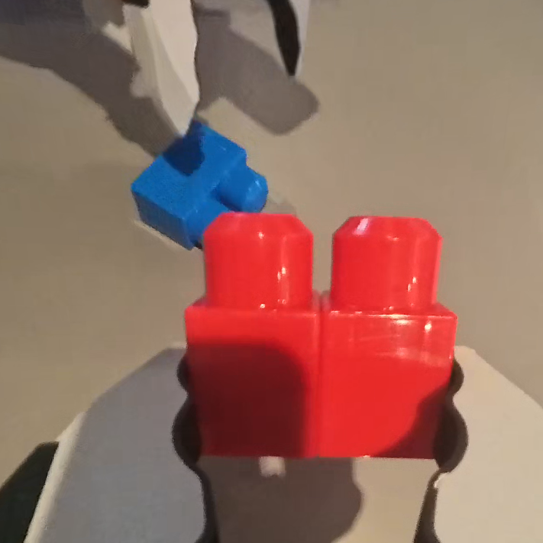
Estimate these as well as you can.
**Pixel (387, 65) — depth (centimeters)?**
Approximately 41.1 cm.

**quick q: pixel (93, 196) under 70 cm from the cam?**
Yes.

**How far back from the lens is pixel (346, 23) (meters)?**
Approximately 0.431 m.

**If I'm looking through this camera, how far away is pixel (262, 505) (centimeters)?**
Approximately 23.6 cm.

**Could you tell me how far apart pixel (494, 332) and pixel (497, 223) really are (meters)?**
Approximately 0.086 m.

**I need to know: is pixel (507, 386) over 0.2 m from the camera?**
No.

